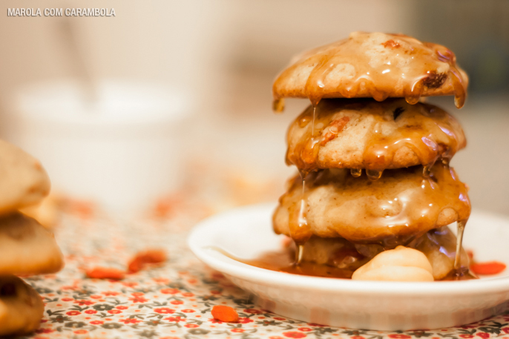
How far is it from the nut piece on plate at column 396, row 266 over to the blurred white container at column 102, row 139 (cm)? -> 20.8 cm
Is the cookie stack in foreground at column 375, row 159 small enough across to fit a 3.8 cm opening? -> No
Can you estimate how long the blurred white container at column 102, row 139 is (cm)? -> 9.4 cm
Find which of the blurred white container at column 102, row 139 and the glazed cookie at column 372, row 205 lies farther from the camera. -> The blurred white container
Judging true size rather than image size, which is larger, the nut piece on plate at column 396, row 266 or the cookie stack in foreground at column 375, row 159? -> The cookie stack in foreground
How long is the glazed cookie at column 372, row 205 please (cm)? -> 6.1 cm
